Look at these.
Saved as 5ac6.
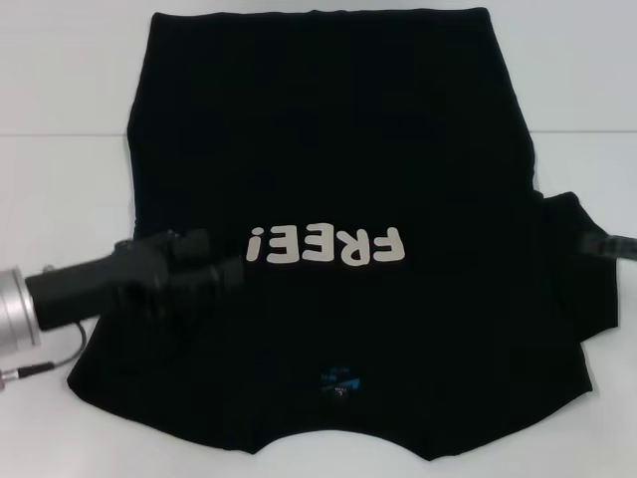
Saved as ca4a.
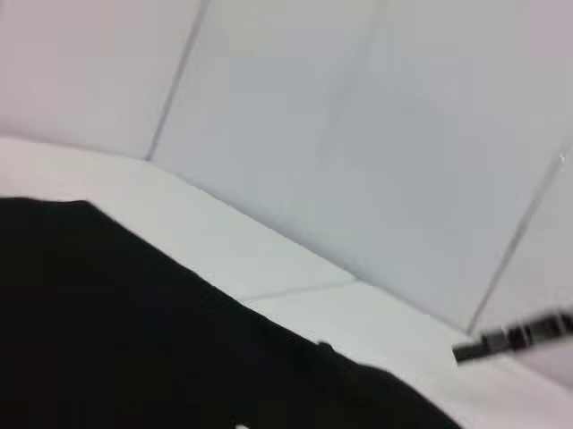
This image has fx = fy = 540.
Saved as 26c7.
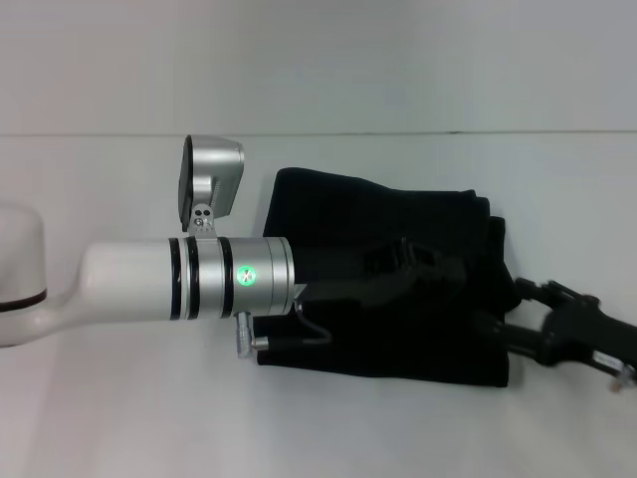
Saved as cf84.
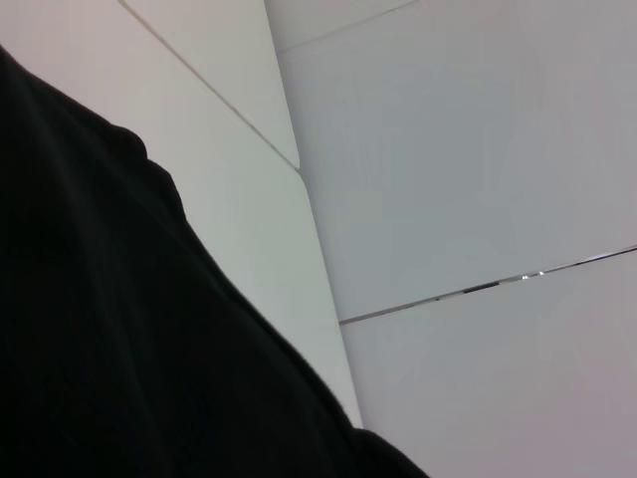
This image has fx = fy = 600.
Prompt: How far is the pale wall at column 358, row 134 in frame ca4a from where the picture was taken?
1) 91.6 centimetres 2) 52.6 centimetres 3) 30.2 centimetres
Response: 1)

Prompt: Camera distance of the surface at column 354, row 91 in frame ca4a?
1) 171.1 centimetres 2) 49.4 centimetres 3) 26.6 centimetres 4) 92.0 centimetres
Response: 4)

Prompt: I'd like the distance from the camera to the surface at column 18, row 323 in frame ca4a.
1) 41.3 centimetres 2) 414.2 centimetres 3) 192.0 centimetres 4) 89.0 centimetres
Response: 1)

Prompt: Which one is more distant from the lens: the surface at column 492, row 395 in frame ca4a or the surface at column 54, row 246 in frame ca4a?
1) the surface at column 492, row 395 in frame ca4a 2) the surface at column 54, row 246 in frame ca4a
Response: 1)

